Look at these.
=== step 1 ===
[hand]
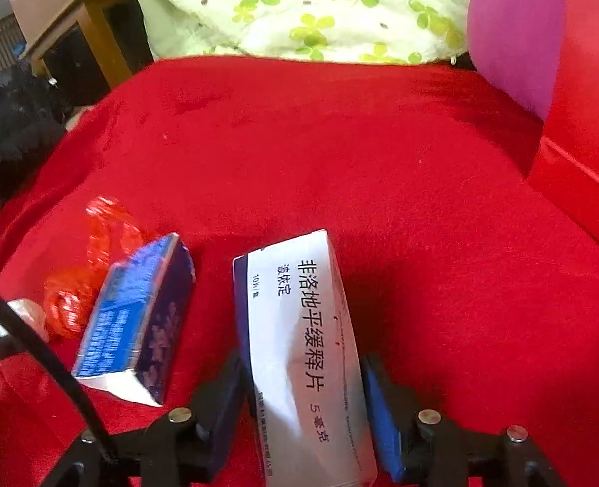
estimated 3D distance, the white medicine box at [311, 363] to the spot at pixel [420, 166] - 18 centimetres
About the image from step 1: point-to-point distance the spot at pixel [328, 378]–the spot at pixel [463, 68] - 65 centimetres
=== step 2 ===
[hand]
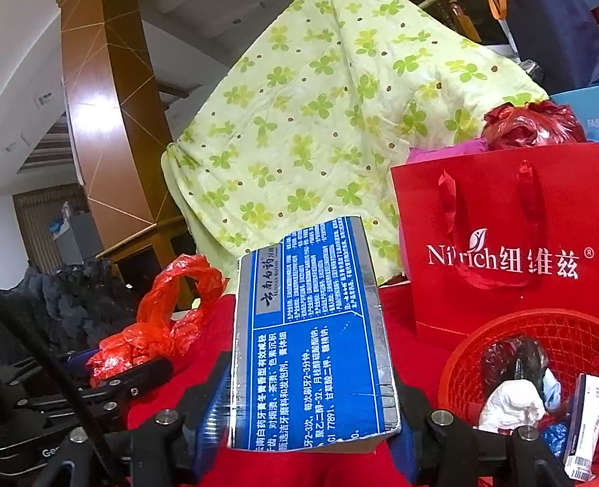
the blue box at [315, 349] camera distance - 9 centimetres
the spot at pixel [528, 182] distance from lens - 29 centimetres
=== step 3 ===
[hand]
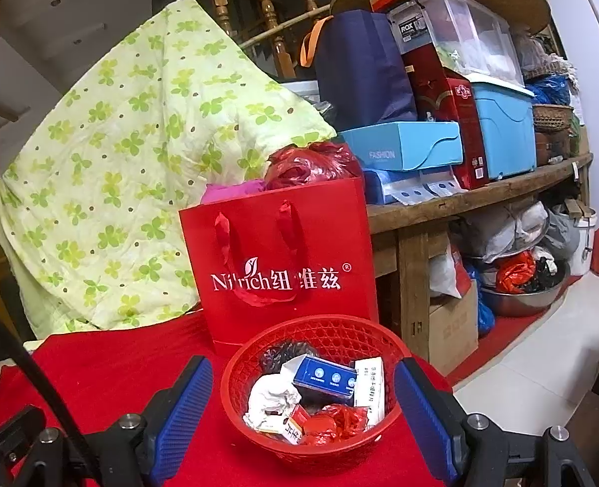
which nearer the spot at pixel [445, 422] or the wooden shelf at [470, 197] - The spot at pixel [445, 422]
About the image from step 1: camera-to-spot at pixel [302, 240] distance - 13 centimetres
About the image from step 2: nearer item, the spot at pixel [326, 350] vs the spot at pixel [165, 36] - The spot at pixel [326, 350]
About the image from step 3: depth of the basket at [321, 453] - 24 centimetres
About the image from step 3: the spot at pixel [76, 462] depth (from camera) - 6 centimetres
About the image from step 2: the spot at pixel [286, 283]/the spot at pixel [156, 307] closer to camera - The spot at pixel [286, 283]
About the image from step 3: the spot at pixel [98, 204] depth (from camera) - 106 centimetres
